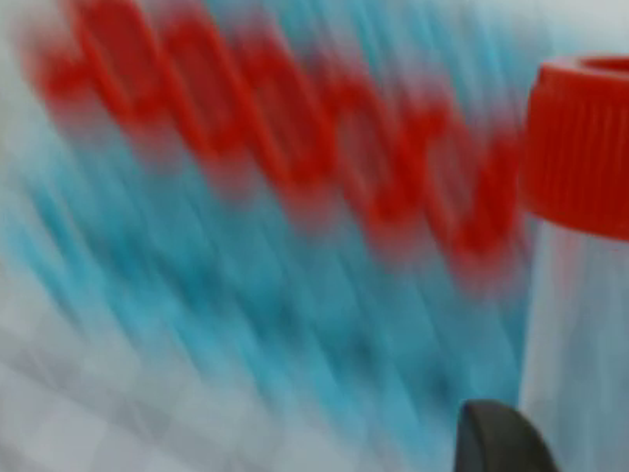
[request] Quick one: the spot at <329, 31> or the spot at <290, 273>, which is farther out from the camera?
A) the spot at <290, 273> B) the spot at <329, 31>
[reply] B)
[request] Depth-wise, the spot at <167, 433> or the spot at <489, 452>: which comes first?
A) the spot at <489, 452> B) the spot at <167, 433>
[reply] A)
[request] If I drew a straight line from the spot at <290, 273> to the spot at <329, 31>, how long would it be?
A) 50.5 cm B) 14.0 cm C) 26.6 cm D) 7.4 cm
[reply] B)
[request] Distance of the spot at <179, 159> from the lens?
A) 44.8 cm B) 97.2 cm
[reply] A)
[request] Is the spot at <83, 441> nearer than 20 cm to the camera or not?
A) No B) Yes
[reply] A)
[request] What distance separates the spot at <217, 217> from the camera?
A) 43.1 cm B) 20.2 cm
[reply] A)
